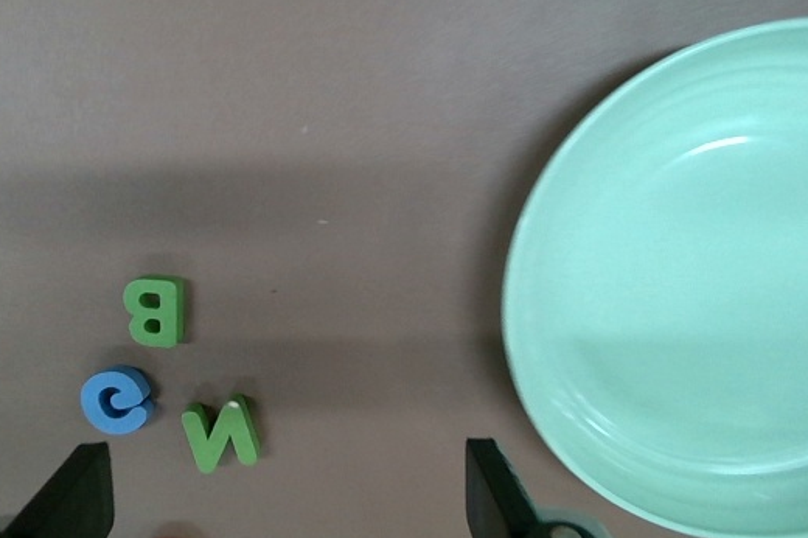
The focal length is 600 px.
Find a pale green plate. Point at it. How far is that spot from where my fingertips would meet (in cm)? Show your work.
Where the fingertips would meet: pixel (288, 451), depth ≈ 16.4 cm
Pale green plate: pixel (664, 275), depth ≈ 24.3 cm
Forward = object depth − fingertip depth = 24.3 − 16.4 = 7.9 cm
Right of the fingertips ≈ 14.8 cm
Down from the fingertips ≈ -4.2 cm
Total distance = √(forward² + right² + down²) = √(7.9² + 14.8² + (-4.2)²) = 17.3 cm
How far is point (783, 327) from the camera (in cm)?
24.2
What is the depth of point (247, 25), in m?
0.248
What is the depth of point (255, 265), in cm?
26.5
